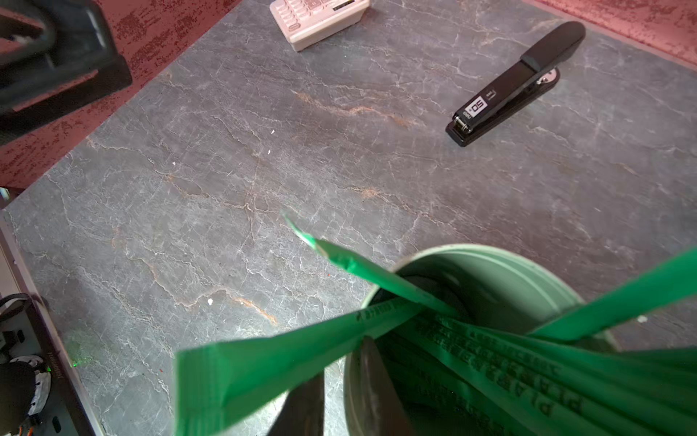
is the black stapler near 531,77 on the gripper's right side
Yes.

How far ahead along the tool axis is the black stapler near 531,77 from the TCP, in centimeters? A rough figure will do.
23 cm.

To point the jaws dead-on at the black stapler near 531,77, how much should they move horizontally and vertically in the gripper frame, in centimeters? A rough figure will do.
Right 19 cm, up 9 cm.

